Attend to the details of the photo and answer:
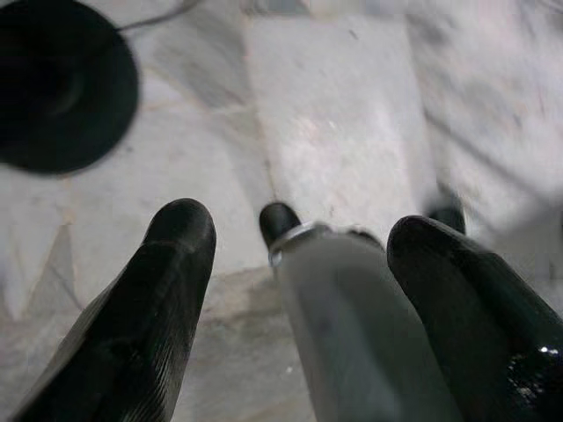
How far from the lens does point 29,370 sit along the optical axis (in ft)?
1.962

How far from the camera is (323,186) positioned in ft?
2.029

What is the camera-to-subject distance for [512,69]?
0.640 metres

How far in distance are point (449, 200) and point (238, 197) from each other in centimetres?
37.1

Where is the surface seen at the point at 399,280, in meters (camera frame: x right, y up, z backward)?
(0.031, -0.019, -0.096)

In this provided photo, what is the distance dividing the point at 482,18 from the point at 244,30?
428 millimetres

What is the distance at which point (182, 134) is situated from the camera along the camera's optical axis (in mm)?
608

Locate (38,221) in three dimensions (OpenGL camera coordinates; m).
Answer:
(-0.414, -0.018, -0.597)

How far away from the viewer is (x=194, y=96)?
61.0 cm

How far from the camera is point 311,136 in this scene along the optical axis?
0.618 meters

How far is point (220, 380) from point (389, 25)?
0.682 meters

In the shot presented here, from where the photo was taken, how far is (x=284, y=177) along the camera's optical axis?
0.615 m

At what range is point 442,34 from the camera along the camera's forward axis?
0.634 m

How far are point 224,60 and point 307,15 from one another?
16.4 cm

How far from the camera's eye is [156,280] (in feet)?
0.210

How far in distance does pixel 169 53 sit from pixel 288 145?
0.257 m

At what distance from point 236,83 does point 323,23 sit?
186 mm

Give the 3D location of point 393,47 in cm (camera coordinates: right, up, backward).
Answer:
(19.3, 29.0, -62.8)
